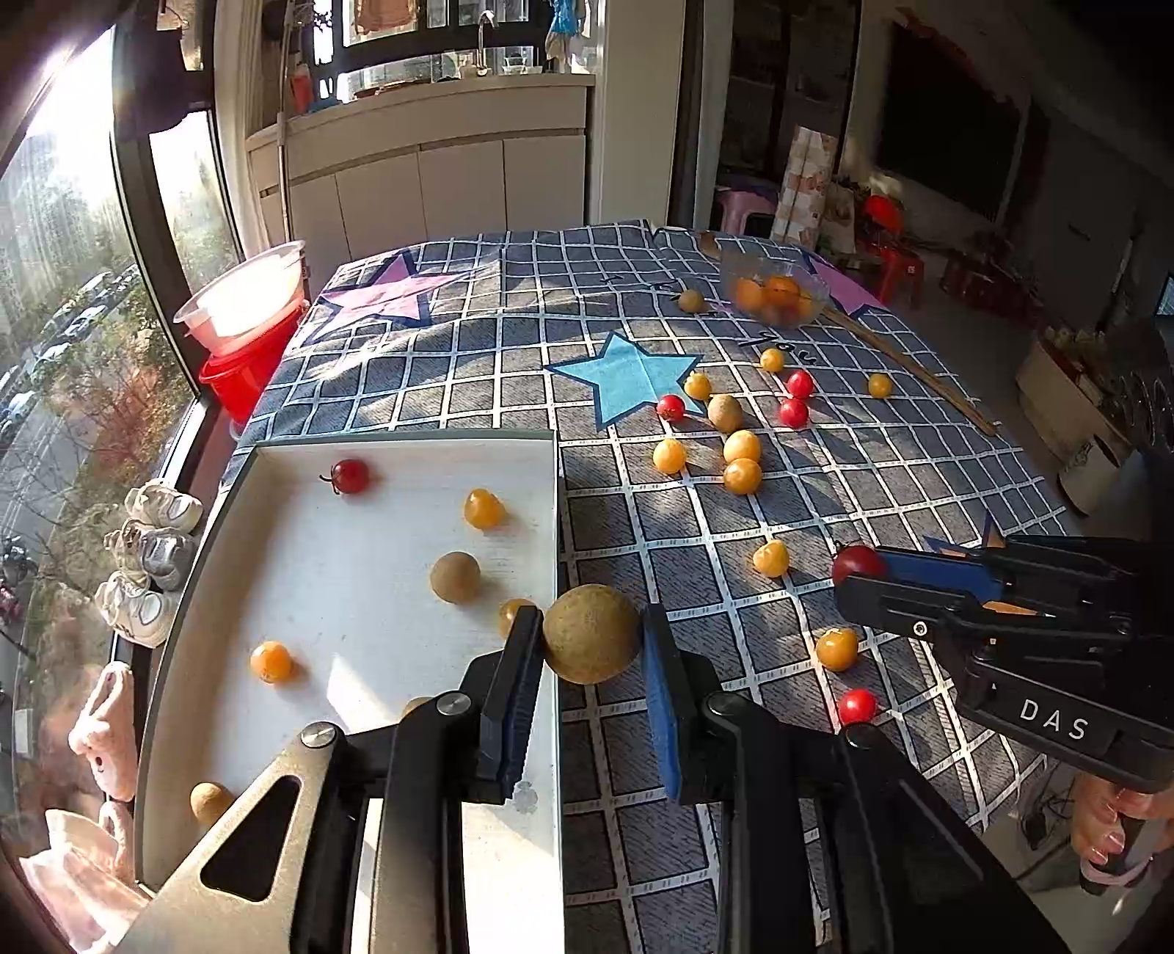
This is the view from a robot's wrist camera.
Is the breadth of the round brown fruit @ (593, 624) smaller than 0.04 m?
Yes
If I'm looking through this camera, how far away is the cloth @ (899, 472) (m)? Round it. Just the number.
0.30
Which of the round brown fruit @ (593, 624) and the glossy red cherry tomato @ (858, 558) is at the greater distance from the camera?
glossy red cherry tomato
